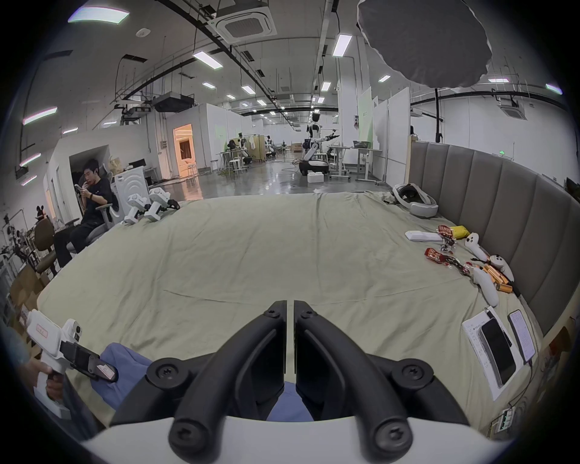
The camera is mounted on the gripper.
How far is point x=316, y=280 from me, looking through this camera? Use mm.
It's 371 mm away.
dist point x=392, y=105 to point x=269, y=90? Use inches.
Estimated: 233.6 in.
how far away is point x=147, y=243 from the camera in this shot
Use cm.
I'd say 54.0 cm.
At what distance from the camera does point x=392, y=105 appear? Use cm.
I'd estimate 210.5 cm.
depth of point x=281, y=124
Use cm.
About 615.0 cm.
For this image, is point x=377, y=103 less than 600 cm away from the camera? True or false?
True
